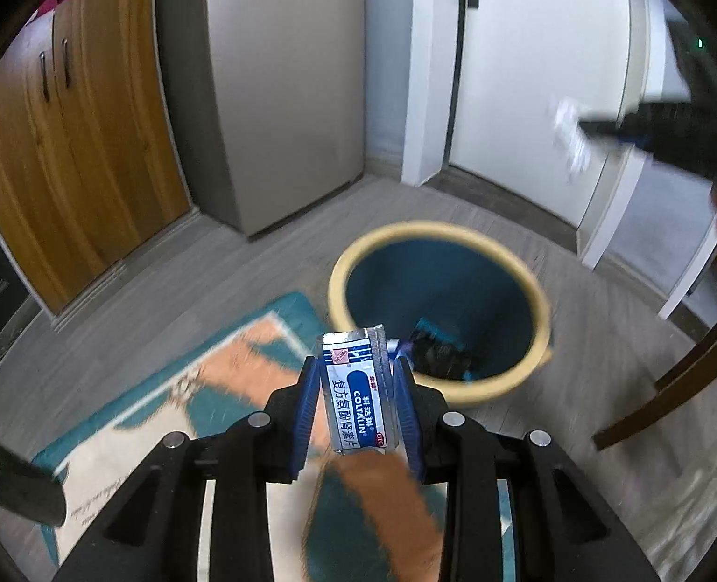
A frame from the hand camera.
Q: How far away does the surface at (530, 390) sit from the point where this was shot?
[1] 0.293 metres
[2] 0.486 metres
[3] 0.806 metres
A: [2]
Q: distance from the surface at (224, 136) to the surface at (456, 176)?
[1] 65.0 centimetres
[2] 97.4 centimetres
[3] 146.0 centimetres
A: [2]
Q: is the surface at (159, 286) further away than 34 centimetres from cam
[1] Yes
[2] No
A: [1]
